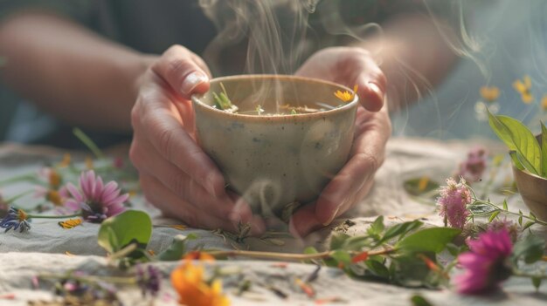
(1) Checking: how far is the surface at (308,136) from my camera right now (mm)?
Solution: 646 mm
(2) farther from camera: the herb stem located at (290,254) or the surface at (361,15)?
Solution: the surface at (361,15)
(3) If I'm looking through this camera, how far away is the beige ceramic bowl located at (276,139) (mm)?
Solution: 642 mm
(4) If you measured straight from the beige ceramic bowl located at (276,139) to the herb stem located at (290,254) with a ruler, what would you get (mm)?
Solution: 78 mm
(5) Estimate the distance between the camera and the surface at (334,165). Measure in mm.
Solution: 682 mm
